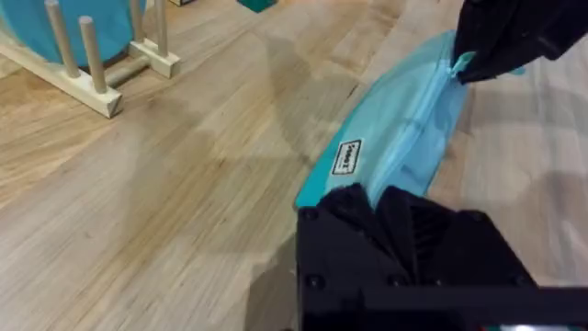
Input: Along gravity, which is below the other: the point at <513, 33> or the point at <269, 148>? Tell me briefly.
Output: It's the point at <269, 148>.
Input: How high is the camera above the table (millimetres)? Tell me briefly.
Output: It's 211 millimetres up.
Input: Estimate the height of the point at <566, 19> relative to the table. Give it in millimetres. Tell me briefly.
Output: It's 154 millimetres up.
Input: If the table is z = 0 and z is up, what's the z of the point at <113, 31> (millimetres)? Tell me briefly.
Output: It's 29 millimetres up.
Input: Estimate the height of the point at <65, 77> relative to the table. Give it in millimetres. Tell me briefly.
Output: It's 16 millimetres up.
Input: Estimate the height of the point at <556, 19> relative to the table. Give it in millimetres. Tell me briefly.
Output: Its height is 153 millimetres.
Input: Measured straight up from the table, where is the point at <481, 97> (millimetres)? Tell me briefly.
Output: Its height is 0 millimetres.
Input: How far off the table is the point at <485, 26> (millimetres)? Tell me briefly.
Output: It's 126 millimetres up.
